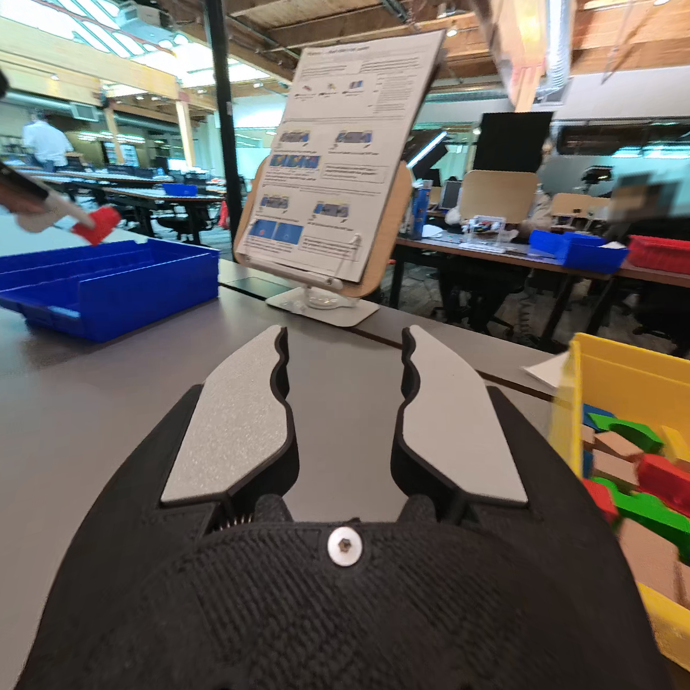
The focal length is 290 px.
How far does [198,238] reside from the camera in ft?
10.89

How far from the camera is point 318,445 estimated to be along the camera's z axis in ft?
1.02

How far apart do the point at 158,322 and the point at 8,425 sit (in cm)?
26.4

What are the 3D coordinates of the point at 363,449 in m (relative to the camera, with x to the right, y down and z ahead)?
(0.019, 0.112, 0.311)

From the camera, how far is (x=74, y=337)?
0.46 meters

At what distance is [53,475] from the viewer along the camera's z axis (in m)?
0.26

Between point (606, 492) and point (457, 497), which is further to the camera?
point (606, 492)

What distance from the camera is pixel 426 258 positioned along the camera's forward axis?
171.7cm

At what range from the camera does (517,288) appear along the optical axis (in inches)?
79.04

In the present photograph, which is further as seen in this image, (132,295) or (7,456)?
(132,295)

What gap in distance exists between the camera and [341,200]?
20.00 inches

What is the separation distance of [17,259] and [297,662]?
720 millimetres

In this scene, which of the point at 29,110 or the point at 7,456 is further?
the point at 29,110

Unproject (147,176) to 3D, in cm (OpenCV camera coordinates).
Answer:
(-287.7, -245.3, 420.9)

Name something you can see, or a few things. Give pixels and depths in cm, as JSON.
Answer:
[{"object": "white paper", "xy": [545, 373], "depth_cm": 47.3}, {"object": "wooden stand", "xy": [385, 243], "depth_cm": 47.0}, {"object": "grey table", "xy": [93, 392], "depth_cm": 35.4}, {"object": "blue box", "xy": [112, 287], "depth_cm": 43.8}, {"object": "yellow box", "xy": [571, 403], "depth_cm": 25.5}]

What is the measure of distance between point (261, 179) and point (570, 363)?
0.61 m

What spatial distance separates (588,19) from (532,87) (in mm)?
796

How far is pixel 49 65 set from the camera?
4.55 metres
